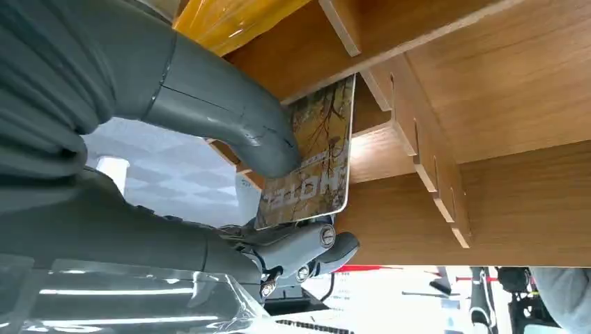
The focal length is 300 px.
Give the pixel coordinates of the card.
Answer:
[313,163]

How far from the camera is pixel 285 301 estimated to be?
108.9 cm

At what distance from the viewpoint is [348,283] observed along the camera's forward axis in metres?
5.370
